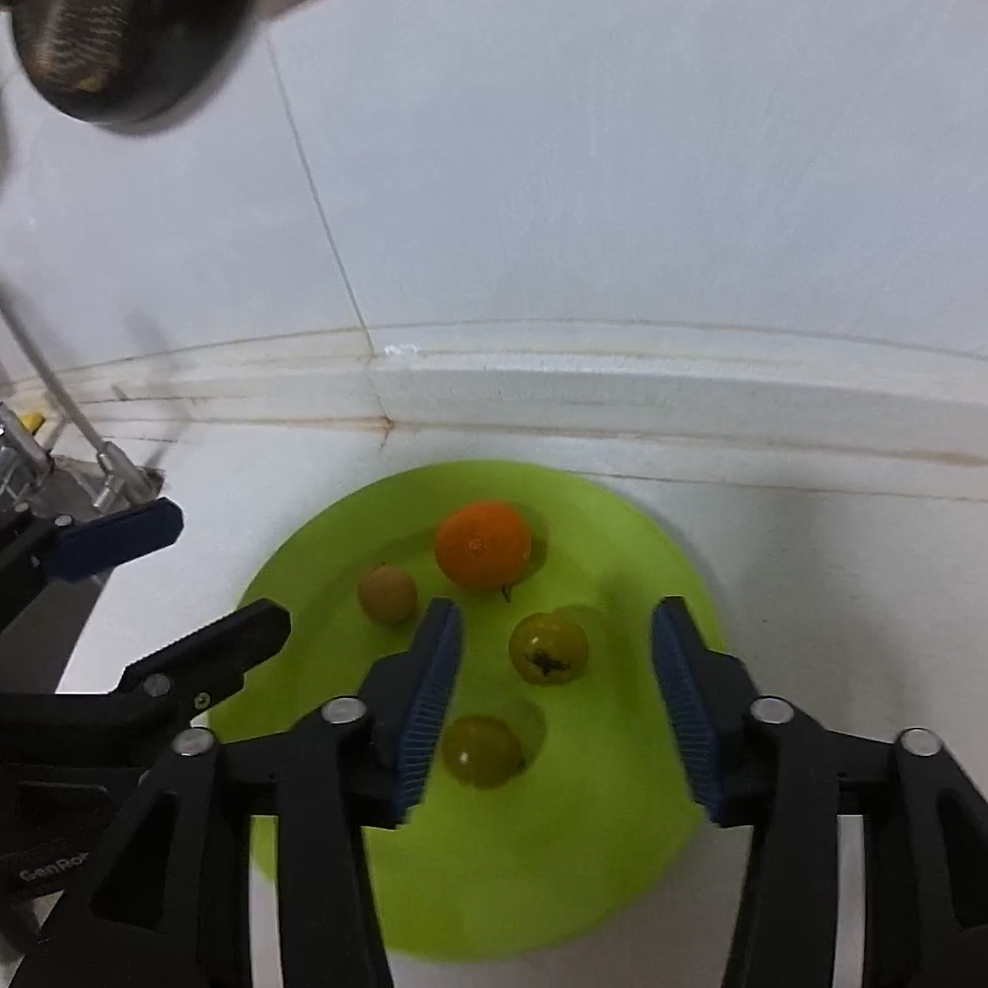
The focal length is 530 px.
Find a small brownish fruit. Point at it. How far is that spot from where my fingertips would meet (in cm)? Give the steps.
Where the fingertips would meet: at (560, 613), depth ≈ 12.9 cm
Small brownish fruit: at (387, 593), depth ≈ 20.6 cm
Forward = object depth - fingertip depth = 20.6 - 12.9 = 7.7 cm
Right of the fingertips ≈ -7.1 cm
Down from the fingertips ≈ 1.5 cm
Total distance = √(forward² + right² + down²) = √(7.7² + (-7.1)² + 1.5²) = 10.6 cm
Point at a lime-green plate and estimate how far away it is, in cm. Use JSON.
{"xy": [549, 890], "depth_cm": 13.1}
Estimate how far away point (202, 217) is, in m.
0.232
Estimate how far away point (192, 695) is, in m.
0.093
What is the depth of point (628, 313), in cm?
24.3
